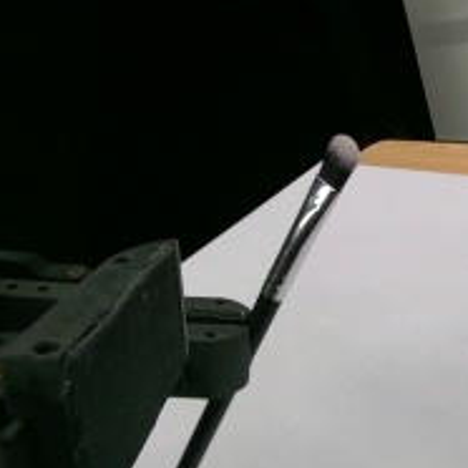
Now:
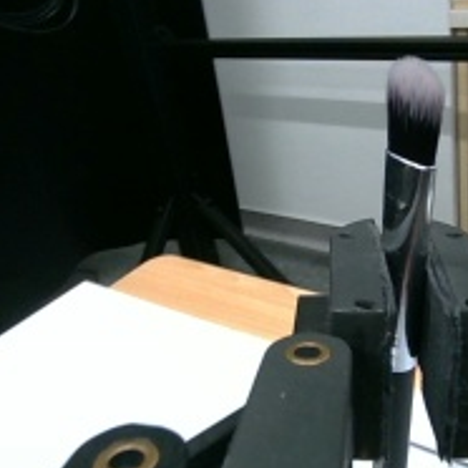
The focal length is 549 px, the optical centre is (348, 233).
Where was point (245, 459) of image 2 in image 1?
on the gripper
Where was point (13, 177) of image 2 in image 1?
[242, 122]
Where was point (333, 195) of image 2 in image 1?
out of view
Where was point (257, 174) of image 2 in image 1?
[447, 102]
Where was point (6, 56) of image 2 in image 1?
[228, 19]
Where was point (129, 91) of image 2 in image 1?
[325, 37]
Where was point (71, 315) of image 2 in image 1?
hidden
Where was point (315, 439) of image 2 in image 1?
on the gripper
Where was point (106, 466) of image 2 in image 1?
on the gripper
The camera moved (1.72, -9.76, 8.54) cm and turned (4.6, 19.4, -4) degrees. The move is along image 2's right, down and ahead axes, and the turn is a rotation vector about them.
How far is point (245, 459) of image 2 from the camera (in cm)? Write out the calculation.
In image 1: it moves with the camera, so can't triangulate
Depth ~ 5.4 cm
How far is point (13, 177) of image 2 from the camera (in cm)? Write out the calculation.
In image 1: (242, 122)
Lens distortion: small
With the camera's turn undone = (242, 122) rotated by (-4.6, -19.4, 4) degrees = (38, 141)
Disparity in y = 141 - 177 = -36 px
Pixels from centre = 141 - 233 = -92 px
Depth = (focal length * move down - pixels from centre * move ahead) / disparity = (549 * (-9.76) - (-92) * 8.54) / (-36) = (-5358.24 - (-785.68)) / (-36) = -4572.56 / (-36) = 127.0 cm
